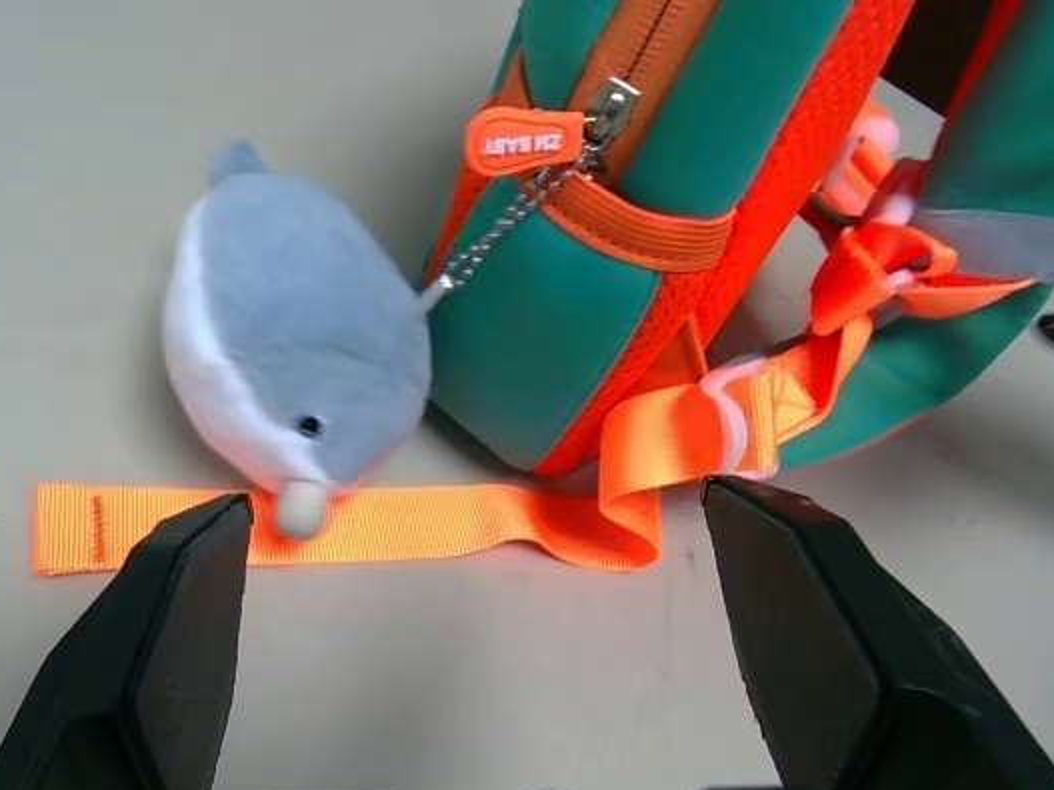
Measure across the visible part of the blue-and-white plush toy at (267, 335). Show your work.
True span ≈ 6.3 cm
Endpoints: (183, 405), (376, 246)
Span in the image = √((376 - 183)² + (405 - 246)²) = 250 px
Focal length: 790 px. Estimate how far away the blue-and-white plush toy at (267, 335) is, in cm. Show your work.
Depth = focal length · true span / span in the image = 790 · 6.3 / 250 = 19.9 cm
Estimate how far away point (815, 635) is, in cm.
8.8
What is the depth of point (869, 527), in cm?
32.4
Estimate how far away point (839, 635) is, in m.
0.083
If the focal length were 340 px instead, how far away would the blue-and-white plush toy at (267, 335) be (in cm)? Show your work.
Depth = focal length · true span / span in the image = 340 · 6.3 / 250 = 8.6 cm
